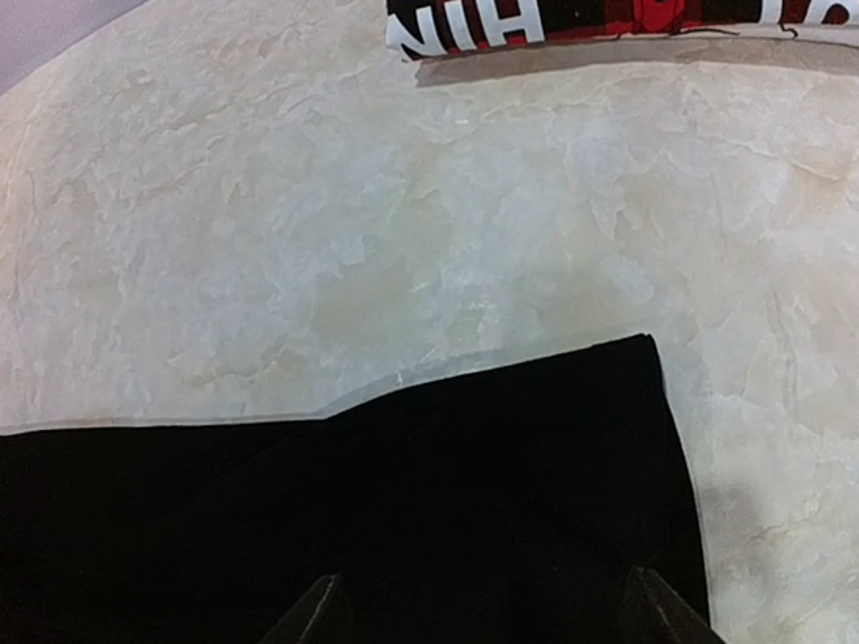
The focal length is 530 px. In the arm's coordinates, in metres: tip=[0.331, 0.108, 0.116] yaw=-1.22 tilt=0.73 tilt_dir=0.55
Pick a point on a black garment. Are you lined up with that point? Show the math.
Black garment: at (483, 508)
Going straight down, the gripper lands at: (534, 541)
Offset right in the picture ≈ -0.019 m
Offset up in the picture ≈ 0.013 m
Picture right, in the arm's axes = (cos(yaw), sin(yaw)) = (cos(-1.22), sin(-1.22)) = (0.344, -0.939)
Picture up, in the arm's axes = (-sin(yaw), cos(yaw)) = (0.939, 0.344)
Move = offset right × picture right + offset up × picture up = -0.019 × (0.344, -0.939) + 0.013 × (0.939, 0.344) = (0.006, 0.022) m
Goal = tip + move = (0.331, 0.108) + (0.006, 0.022) = (0.337, 0.130) m
Distance to move = √(0.006² + 0.022²) = 0.023 m
Lined up (within 0.02 m)? 0.023 ≥ 0.02, so no
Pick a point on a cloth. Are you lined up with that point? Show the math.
Cloth: at (452, 2)
Going straight down, the gripper lands at: (534, 541)
Offset right in the picture ≈ -0.020 m
Offset up in the picture ≈ 0.227 m
Picture right, in the arm's axes = (cos(yaw), sin(yaw)) = (cos(-1.22), sin(-1.22)) = (0.344, -0.939)
Picture up, in the arm's axes = (-sin(yaw), cos(yaw)) = (0.939, 0.344)
Move = offset right × picture right + offset up × picture up = -0.020 × (0.344, -0.939) + 0.227 × (0.939, 0.344) = (0.206, 0.097) m
Goal = tip + move = (0.331, 0.108) + (0.206, 0.097) = (0.537, 0.205) m
Distance to move = √(0.206² + 0.097²) = 0.228 m
Lined up (within 0.02 m)? 0.228 ≥ 0.02, so no
